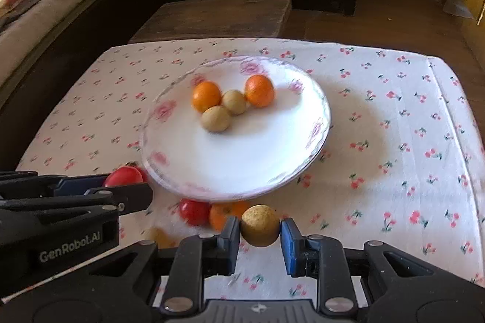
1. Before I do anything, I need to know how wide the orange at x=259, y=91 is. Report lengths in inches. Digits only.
1.2
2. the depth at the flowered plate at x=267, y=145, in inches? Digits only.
10.4
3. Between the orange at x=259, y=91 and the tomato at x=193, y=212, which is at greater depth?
orange
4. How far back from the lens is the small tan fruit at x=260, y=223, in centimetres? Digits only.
13.9
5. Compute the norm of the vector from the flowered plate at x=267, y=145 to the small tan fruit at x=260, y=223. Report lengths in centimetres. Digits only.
13.4
